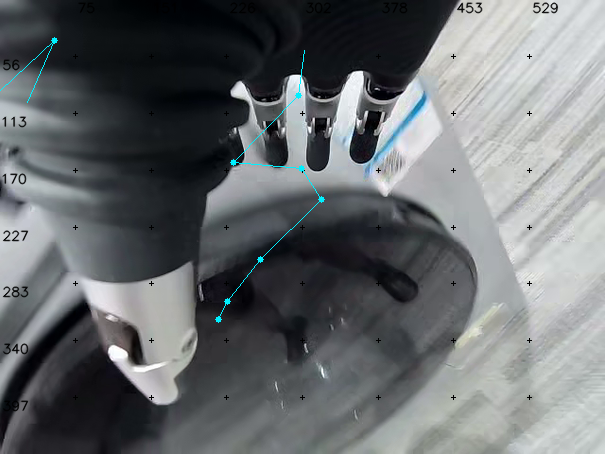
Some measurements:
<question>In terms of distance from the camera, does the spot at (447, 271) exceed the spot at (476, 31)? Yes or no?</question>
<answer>No.</answer>
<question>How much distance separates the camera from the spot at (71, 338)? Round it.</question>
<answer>18 cm.</answer>
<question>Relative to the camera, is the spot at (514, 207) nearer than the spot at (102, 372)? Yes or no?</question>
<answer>No.</answer>
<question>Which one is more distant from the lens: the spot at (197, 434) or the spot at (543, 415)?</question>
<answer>The spot at (543, 415).</answer>
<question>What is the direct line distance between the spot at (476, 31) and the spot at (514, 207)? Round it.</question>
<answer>64 cm.</answer>
